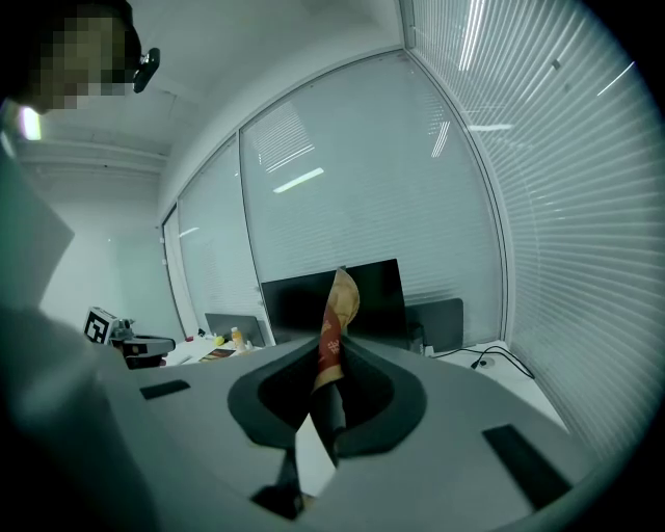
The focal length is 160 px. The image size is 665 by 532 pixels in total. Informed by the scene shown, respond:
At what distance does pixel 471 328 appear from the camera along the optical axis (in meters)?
0.51

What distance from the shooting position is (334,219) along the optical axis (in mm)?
689

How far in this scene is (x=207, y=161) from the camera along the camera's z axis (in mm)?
1058

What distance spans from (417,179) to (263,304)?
1.04 meters

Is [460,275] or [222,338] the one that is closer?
[460,275]

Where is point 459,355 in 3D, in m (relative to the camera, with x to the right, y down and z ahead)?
(0.520, 0.381, 0.486)

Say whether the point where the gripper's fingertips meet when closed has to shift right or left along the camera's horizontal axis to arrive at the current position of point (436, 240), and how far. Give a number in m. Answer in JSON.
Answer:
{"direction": "right", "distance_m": 0.409}

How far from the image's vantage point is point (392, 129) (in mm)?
540

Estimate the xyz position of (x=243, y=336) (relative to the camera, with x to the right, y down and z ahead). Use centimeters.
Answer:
(-65.7, 53.7, 100.6)

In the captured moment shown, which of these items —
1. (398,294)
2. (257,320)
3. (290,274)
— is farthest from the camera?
(257,320)

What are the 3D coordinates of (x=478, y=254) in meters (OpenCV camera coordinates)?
(0.566, -0.036, 0.482)

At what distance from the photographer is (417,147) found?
51.6cm

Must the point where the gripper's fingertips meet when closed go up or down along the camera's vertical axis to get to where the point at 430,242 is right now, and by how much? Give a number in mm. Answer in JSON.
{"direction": "up", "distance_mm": 133}

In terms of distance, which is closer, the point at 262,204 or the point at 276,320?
the point at 276,320

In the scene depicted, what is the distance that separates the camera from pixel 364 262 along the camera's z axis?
0.66m

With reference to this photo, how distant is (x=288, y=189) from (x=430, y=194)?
0.67m

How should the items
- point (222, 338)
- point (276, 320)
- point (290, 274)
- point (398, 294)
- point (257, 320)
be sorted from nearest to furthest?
point (398, 294) < point (276, 320) < point (290, 274) < point (257, 320) < point (222, 338)

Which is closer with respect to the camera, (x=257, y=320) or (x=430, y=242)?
(x=430, y=242)

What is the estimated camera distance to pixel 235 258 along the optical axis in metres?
0.98

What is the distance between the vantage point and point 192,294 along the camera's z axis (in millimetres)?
1388

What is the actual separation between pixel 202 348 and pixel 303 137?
170.9 centimetres

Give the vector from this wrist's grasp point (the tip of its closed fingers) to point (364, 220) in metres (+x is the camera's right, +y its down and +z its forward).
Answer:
(0.138, -0.232, 0.534)

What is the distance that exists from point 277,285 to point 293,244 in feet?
0.76

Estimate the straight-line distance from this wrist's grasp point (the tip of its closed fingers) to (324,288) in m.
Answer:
0.45

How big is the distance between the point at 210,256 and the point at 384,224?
1354 mm

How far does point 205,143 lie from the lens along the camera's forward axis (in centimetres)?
107.2

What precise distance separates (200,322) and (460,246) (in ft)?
7.55
